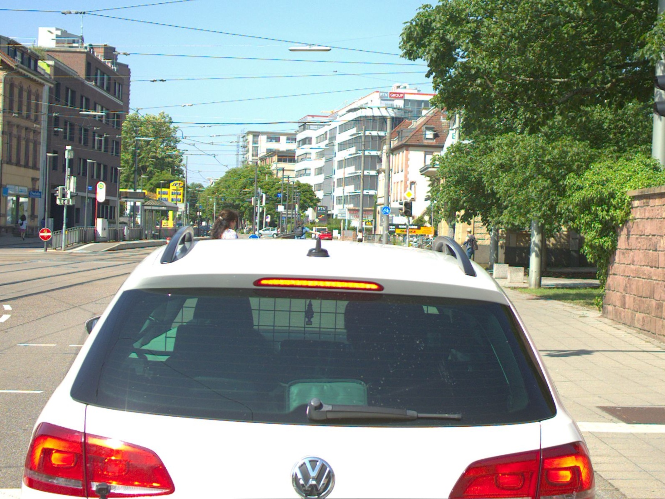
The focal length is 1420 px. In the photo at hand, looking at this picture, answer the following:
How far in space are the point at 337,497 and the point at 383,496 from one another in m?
0.14

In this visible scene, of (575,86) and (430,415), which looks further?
(575,86)

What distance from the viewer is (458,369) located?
148 inches

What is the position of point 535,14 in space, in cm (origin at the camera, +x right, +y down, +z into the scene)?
(351, -404, 2462)

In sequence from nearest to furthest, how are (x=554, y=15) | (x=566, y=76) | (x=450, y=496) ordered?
(x=450, y=496) → (x=554, y=15) → (x=566, y=76)

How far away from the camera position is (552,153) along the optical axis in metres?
38.8

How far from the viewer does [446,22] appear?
2781 cm

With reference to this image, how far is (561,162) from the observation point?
38684 millimetres

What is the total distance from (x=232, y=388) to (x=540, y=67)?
24550mm

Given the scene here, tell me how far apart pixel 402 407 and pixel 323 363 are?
0.24 meters

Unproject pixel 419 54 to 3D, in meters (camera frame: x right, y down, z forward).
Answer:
(1.69, -3.77, 27.76)

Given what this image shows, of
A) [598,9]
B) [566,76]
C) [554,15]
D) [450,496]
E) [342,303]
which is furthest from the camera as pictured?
[566,76]

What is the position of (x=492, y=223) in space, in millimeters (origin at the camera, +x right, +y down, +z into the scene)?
(6615, -1083, 58800)

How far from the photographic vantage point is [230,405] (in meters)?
3.64

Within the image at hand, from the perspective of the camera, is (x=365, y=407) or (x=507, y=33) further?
(x=507, y=33)

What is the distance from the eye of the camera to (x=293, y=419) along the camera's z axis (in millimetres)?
3617

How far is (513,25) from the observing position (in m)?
25.4

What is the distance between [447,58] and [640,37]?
12.3ft

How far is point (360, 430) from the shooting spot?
3.58 meters

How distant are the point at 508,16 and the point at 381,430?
22729 mm

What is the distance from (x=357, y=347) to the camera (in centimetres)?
378

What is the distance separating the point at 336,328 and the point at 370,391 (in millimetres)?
203

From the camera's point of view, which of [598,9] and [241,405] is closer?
[241,405]
